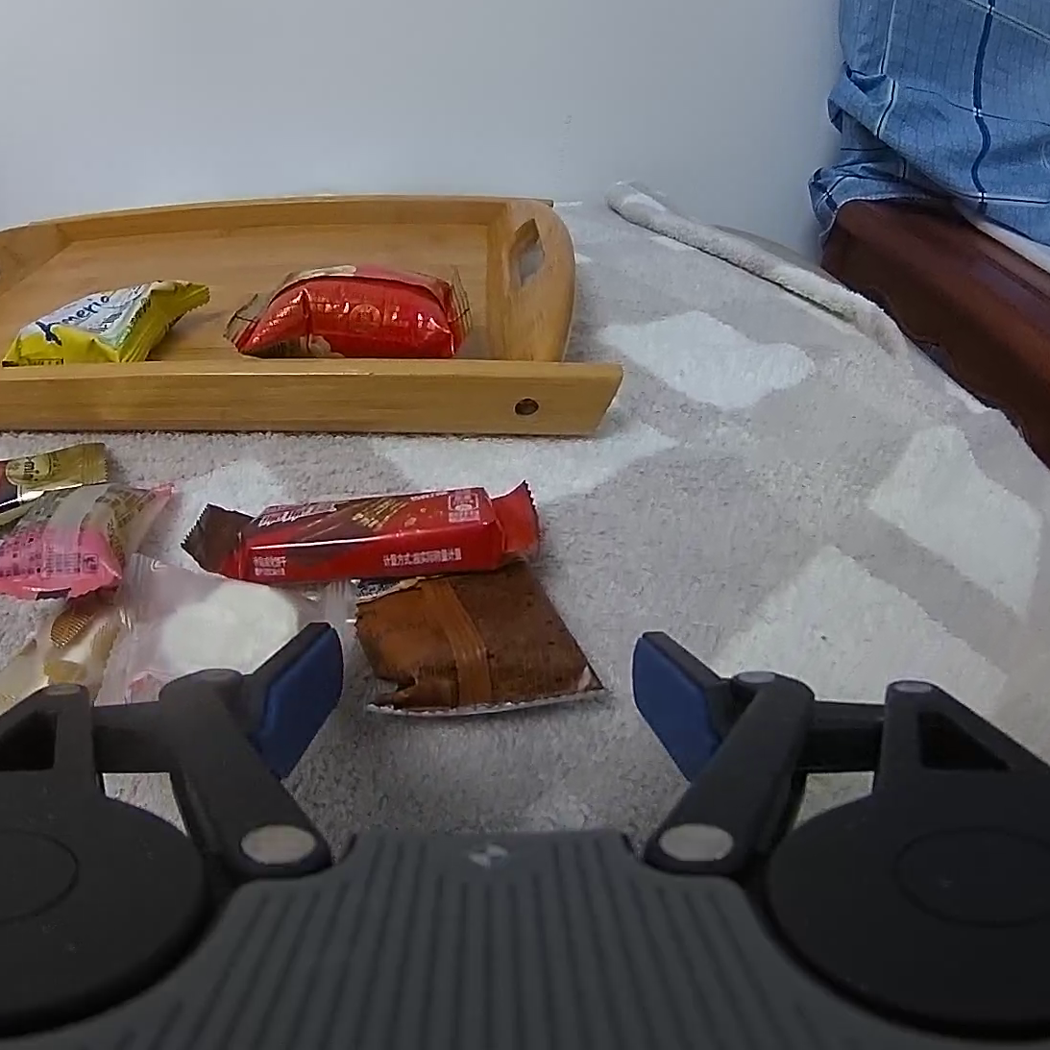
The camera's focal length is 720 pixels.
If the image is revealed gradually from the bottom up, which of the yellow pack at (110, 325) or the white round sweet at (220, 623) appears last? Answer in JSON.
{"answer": "the yellow pack"}
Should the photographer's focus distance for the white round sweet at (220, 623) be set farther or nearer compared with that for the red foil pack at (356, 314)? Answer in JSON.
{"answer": "nearer"}
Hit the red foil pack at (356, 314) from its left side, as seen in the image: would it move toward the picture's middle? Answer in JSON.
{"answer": "yes"}
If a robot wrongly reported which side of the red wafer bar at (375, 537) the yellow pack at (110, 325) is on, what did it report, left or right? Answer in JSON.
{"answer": "right"}
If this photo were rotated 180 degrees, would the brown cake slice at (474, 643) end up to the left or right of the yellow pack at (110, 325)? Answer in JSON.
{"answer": "left"}
